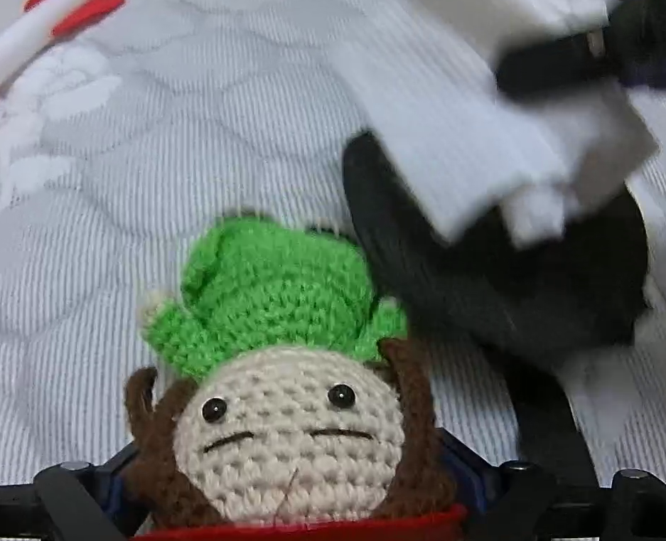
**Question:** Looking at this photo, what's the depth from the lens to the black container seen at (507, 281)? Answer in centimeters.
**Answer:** 14.9

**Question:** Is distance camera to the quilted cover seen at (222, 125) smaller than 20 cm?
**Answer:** no

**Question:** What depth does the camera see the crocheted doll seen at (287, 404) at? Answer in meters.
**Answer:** 0.104

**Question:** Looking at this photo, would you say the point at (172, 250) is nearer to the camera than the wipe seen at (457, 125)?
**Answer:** no

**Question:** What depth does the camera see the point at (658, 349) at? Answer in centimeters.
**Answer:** 17.7

